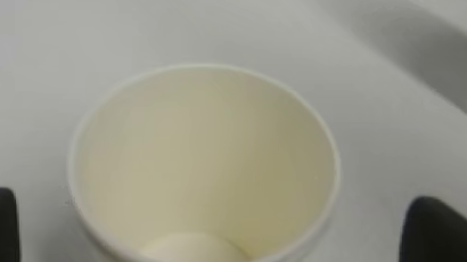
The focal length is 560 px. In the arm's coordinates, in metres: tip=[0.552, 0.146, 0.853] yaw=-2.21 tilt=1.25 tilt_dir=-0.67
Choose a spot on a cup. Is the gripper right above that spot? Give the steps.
Cup: at (194, 218)
Spot straight below the gripper: (208, 260)
Error right in the picture ≈ 0.000 m
Error up in the picture ≈ 0.056 m
Picture right, in the arm's axes = (cos(yaw), sin(yaw)) = (cos(-2.21), sin(-2.21)) = (-0.597, -0.803)
Picture up, in the arm's axes = (-sin(yaw), cos(yaw)) = (0.803, -0.597)
Move = error right · picture right + error up · picture up = 0.000 · (-0.597, -0.803) + 0.056 · (0.803, -0.597) = (0.045, -0.033) m
New position = tip + move = (0.552, 0.146) + (0.045, -0.033) = (0.597, 0.113) m
Length of the move = √(0.045² + (-0.033)²) = 0.056 m
Lined up (within 0.02 m)? 0.056 ≥ 0.02, so no
